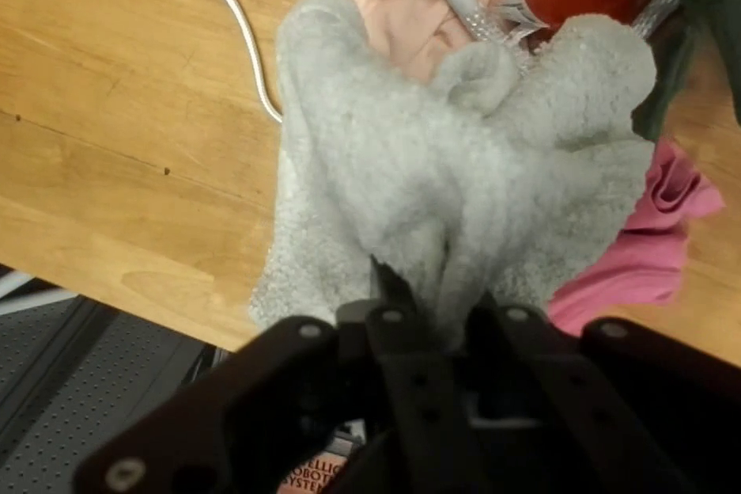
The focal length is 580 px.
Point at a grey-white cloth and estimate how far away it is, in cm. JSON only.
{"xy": [409, 138], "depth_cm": 14.4}
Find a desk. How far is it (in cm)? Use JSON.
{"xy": [69, 83], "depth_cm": 46.2}
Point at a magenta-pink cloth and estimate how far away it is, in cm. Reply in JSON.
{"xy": [645, 248], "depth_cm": 36.8}
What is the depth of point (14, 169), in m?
0.505
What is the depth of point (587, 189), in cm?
14.6
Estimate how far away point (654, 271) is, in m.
0.366
